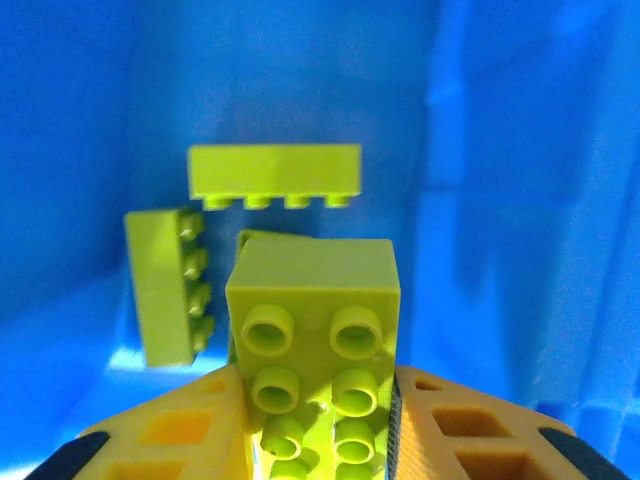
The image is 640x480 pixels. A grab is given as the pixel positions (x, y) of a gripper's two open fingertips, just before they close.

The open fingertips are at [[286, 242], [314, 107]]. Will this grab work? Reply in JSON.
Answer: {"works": true}

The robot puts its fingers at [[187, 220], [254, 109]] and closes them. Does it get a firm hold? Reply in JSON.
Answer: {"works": false, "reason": "blocked"}

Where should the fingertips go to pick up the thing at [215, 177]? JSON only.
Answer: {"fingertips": [[277, 124], [278, 230]]}

